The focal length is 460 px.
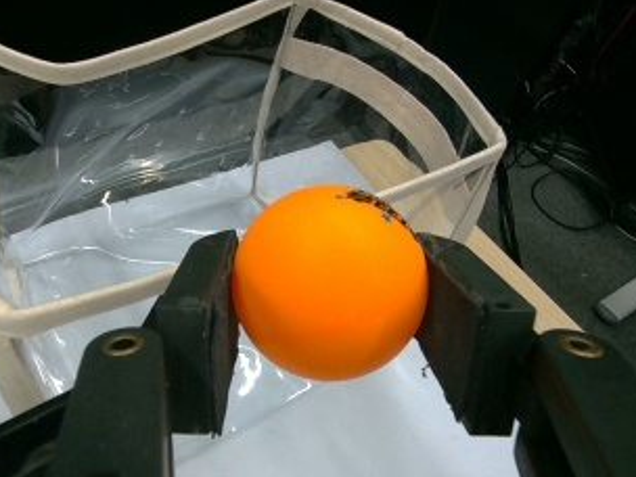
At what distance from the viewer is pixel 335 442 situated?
0.328m

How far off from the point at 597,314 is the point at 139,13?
4.496 ft

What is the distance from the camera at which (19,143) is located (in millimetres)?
271

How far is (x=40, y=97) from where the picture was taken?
244mm

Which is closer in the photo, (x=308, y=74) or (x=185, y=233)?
(x=308, y=74)

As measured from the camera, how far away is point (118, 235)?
393mm

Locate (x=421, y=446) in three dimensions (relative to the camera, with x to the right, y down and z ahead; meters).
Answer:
(0.076, 0.154, 0.340)

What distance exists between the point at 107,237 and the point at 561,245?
1445 mm

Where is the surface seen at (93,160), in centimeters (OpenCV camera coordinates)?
(-16.4, -5.7, 32.0)

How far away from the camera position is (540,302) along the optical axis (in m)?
0.480

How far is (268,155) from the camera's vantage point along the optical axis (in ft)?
1.598

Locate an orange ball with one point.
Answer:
(327, 281)

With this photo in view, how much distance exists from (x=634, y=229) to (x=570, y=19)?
2.393ft

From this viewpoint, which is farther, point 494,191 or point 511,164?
point 511,164

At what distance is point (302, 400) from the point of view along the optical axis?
13.43 inches

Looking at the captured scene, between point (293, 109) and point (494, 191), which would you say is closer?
point (293, 109)

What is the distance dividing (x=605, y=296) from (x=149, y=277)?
1.538 meters

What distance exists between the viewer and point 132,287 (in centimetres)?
13.3
